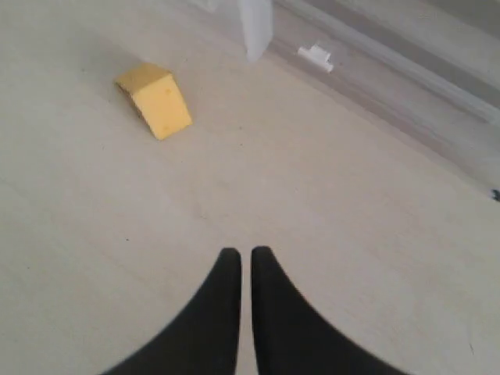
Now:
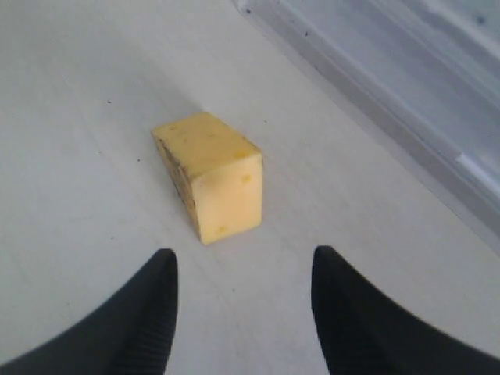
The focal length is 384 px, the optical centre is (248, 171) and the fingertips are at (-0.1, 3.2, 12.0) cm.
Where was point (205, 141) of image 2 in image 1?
[142, 76]
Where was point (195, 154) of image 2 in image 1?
[134, 82]
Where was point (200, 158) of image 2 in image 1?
[138, 84]
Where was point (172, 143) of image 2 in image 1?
[123, 82]
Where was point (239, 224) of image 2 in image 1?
[176, 124]
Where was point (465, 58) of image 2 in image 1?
out of view
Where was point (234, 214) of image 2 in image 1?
[170, 117]
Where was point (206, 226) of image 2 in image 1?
[154, 126]
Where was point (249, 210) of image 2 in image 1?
[179, 113]
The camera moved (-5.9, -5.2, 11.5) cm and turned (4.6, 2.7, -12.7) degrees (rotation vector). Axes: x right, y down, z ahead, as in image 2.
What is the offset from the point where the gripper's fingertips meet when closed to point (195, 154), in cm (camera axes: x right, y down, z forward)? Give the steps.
Same point in image 1: (134, 82)
Lens distortion: small
With the camera's turn undone = (134, 82) rotated by (-4.6, -2.7, 12.7) degrees = (135, 88)
Parallax in y = 88 - 154 = -66 px
Pixels from centre = 88 - 171 = -83 px
Depth = (focal length * move down - pixels from centre * move ahead) / parallax = (384 * (-5.2) - (-83) * 11.5) / (-66) = (-1996.8 - (-954.5)) / (-66) = -1042.3 / (-66) = 15.8 cm
Right of the camera = (x - centre x) * depth / focal length = (195 - 248) * 15.8 / 384 = -2.2 cm
Down from the camera = (y - centre y) * depth / focal length = (154 - 171) * 15.8 / 384 = -0.7 cm
Offset = (right, down, depth) - fingertips = (-2.2, -0.7, 15.8) - (-0.1, 3.2, 12.0) = (-2.1, -3.9, 3.8) cm
Between the fingers? no
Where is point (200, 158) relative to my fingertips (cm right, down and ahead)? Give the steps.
Same point in image 1: (138, 84)
Lens distortion: small
With the camera's turn undone = (138, 84) rotated by (-4.6, -2.7, 12.7) degrees = (139, 91)
Parallax in y = 91 - 158 = -67 px
Pixels from centre = 91 - 171 = -80 px
Depth = (focal length * move down - pixels from centre * move ahead) / parallax = (384 * (-5.2) - (-80) * 11.5) / (-67) = (-1996.8 - (-920)) / (-67) = -1076.8 / (-67) = 16.1 cm
Right of the camera = (x - centre x) * depth / focal length = (200 - 248) * 16.1 / 384 = -2.0 cm
Down from the camera = (y - centre y) * depth / focal length = (158 - 171) * 16.1 / 384 = -0.5 cm
Offset = (right, down, depth) - fingertips = (-2.0, -0.5, 16.1) - (-0.1, 3.2, 12.0) = (-1.9, -3.7, 4.1) cm
Between the fingers? no
